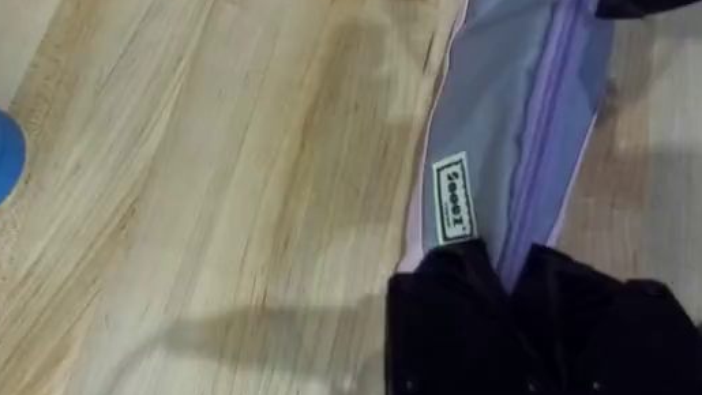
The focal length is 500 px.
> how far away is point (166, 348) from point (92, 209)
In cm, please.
8.8
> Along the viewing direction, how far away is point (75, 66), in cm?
30.6
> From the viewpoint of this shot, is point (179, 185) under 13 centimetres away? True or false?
false
